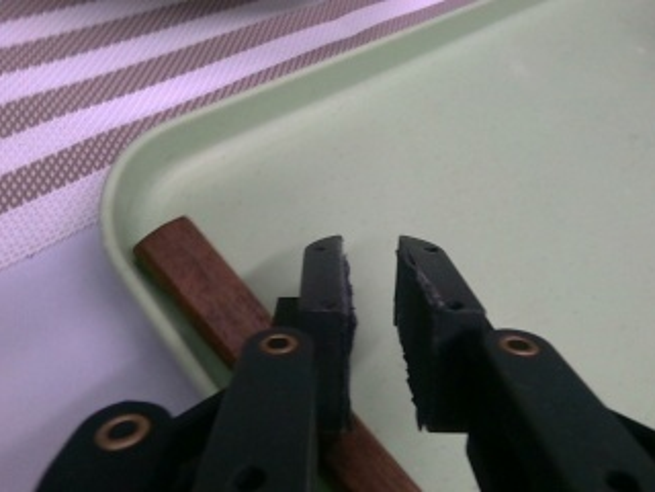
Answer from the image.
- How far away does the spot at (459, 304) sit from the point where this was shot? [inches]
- 3.0 inches
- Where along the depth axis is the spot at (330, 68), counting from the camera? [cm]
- 15.8 centimetres
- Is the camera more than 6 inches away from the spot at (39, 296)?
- nope
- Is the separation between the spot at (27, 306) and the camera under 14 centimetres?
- yep
